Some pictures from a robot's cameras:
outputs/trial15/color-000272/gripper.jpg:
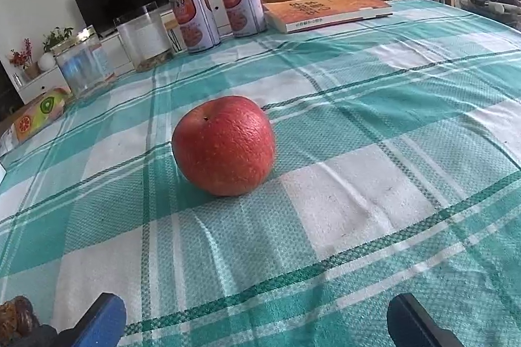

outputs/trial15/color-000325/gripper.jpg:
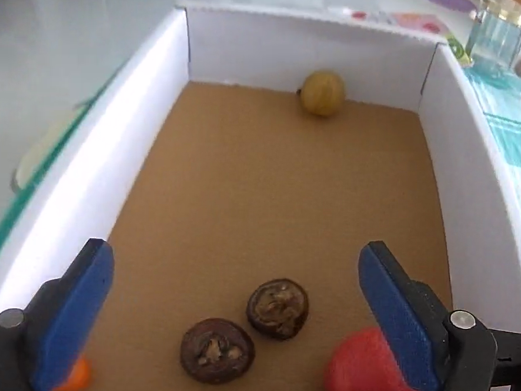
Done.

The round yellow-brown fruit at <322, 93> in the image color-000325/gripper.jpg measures 5 cm across.
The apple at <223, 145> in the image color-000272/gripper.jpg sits 17 cm from the camera.
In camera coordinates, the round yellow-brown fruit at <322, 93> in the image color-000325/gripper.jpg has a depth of 36 cm.
